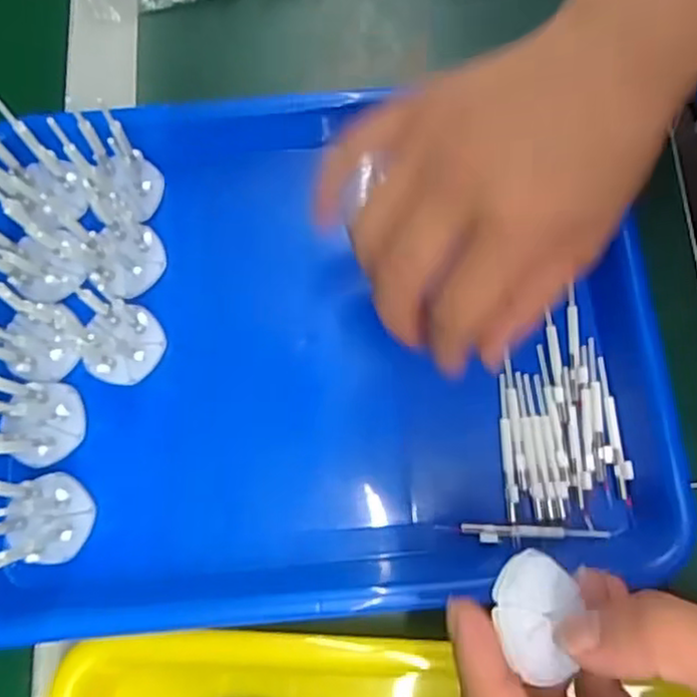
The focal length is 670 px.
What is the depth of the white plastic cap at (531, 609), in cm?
21.4
